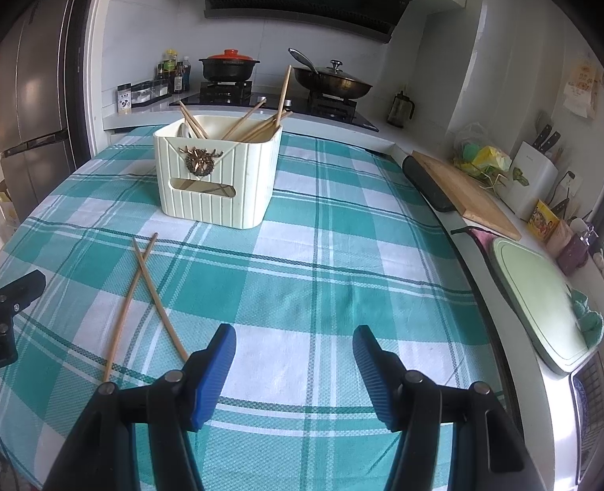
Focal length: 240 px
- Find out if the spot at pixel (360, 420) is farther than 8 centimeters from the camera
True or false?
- True.
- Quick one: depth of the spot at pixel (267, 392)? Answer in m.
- 0.179 meters.
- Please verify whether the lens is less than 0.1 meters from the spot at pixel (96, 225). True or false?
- False.
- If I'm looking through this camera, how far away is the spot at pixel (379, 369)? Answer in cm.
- 8.1 centimeters.
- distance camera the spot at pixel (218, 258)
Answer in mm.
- 282 millimeters.
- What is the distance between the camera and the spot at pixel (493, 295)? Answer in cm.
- 27.4 centimeters.
